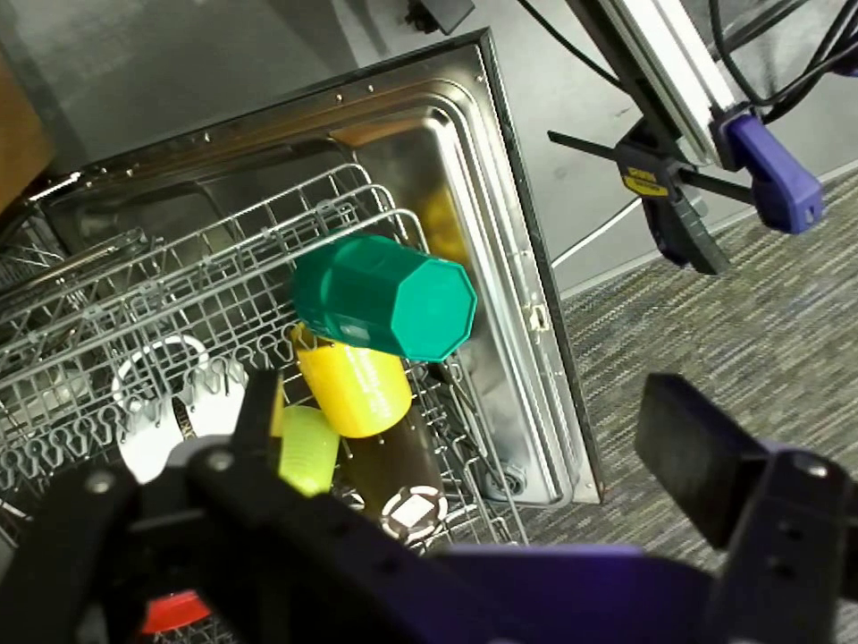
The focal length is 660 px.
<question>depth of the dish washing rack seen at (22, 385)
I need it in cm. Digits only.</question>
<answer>48.5</answer>
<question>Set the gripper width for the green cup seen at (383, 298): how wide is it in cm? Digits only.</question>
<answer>7.2</answer>
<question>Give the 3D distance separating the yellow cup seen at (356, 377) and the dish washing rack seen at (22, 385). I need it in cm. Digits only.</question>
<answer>25.6</answer>
